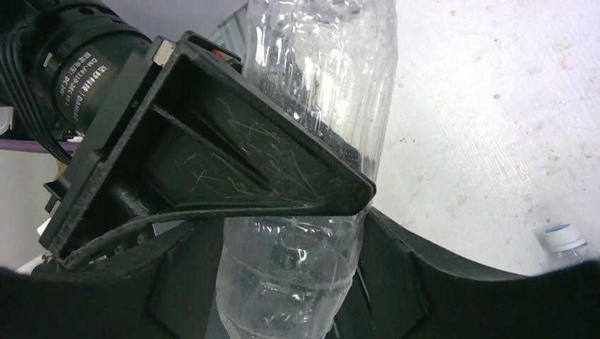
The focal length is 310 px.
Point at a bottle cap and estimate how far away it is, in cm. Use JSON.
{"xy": [563, 238], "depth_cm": 32.5}
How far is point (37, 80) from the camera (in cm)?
13.9
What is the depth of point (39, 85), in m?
0.140
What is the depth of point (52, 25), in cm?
13.5
